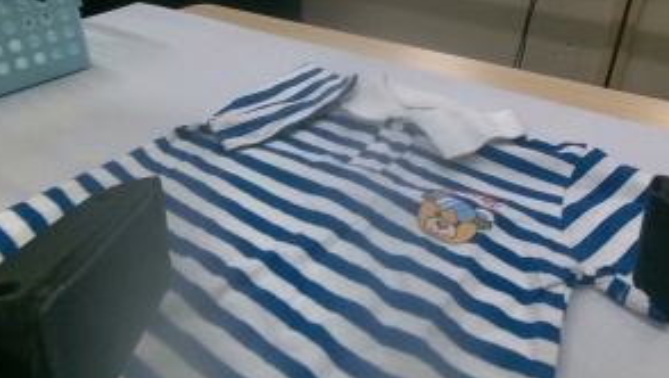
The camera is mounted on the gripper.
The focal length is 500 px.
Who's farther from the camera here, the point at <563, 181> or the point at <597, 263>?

the point at <563, 181>

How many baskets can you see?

Just one

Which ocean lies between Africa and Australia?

The Indian Ocean lies between Africa and Australia.

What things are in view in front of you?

I can see a striped shirt with a bear on it, a light blue basket, a pale table and the dark fingers of my gripper.

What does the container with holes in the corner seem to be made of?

Plastic, by the look of it

